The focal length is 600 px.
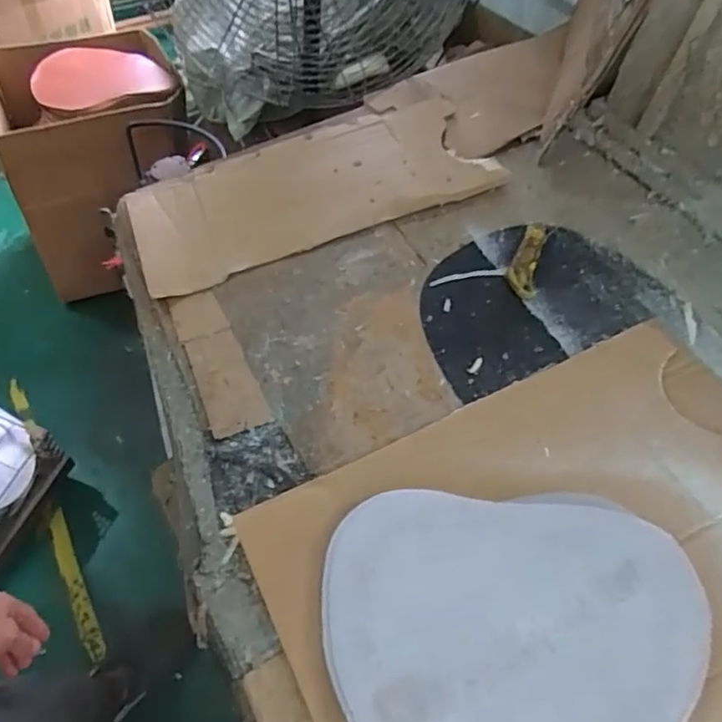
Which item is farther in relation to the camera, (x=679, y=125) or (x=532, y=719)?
(x=679, y=125)

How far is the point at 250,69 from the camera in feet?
4.27

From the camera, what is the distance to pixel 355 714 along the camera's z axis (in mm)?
566

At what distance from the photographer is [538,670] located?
1.925 ft

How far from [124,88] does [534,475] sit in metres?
1.43

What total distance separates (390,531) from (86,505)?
1.07 m

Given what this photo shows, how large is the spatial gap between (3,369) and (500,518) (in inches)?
64.94

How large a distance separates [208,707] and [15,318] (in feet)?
4.19

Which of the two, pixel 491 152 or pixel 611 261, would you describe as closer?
pixel 611 261

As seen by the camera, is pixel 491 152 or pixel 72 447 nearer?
pixel 491 152

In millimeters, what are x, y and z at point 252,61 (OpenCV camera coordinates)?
(-248, -668, 1282)

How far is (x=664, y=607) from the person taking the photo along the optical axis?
2.019 ft

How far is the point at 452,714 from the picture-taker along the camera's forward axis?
56.4 centimetres

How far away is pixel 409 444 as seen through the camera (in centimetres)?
76.2

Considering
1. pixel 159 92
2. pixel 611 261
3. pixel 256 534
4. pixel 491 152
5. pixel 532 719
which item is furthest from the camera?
pixel 159 92

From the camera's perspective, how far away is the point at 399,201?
968mm

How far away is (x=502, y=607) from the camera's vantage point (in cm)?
61.4

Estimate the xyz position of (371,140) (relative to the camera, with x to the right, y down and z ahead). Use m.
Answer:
(0.010, -0.392, 1.055)

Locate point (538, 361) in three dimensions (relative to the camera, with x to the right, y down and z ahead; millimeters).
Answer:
(229, -3, 843)

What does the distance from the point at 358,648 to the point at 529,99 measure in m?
0.94

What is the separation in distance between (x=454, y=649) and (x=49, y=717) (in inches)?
18.37

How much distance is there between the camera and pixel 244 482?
740 mm

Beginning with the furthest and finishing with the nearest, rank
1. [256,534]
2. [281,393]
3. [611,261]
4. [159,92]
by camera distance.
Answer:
[159,92] > [611,261] > [281,393] > [256,534]
